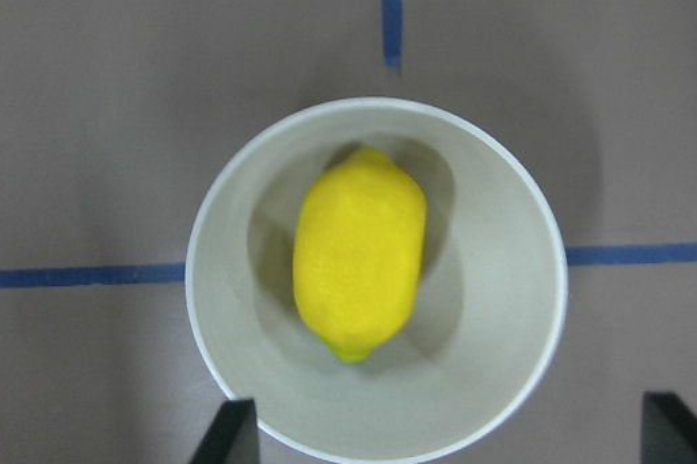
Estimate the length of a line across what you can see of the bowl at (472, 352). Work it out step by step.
Actual span ≈ 15.1 cm
Edges: (186, 282), (566, 282)
Span in pixels = 566 - 186 = 380 px
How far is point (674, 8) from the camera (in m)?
0.293
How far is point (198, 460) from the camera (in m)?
0.119
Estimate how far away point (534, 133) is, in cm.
30.6
